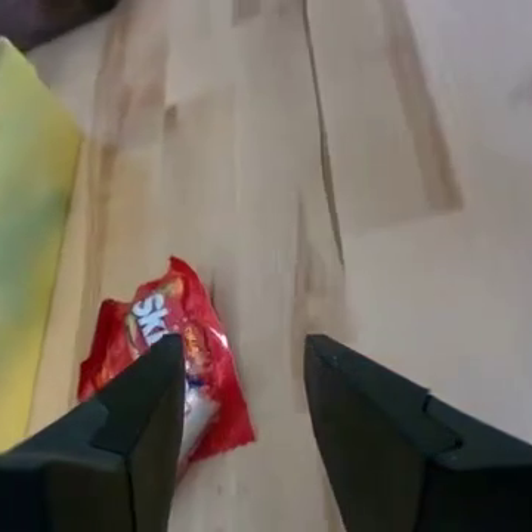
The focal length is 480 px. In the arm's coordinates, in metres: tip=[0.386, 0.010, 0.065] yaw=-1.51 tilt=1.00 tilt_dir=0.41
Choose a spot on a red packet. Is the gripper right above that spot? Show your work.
Red packet: pixel (217, 382)
Where the gripper would land: (327, 421)
Error right in the image ≈ -0.038 m
Error up in the image ≈ 0.017 m
Image right, in the arm's axes = (cos(yaw), sin(yaw)) = (cos(-1.51), sin(-1.51)) = (0.061, -0.998)
Image up, in the arm's axes = (-sin(yaw), cos(yaw)) = (0.998, 0.061)
Move = error right * image right + error up * image up = -0.038 * (0.061, -0.998) + 0.017 * (0.998, 0.061) = (0.015, 0.039) m
Goal = tip + move = (0.386, 0.010) + (0.015, 0.039) = (0.401, 0.049) m
Distance to move = sqrt(0.015^2 + 0.039^2) = 0.042 m
Lined up (within 0.02 m)? 0.042 >= 0.02, so no
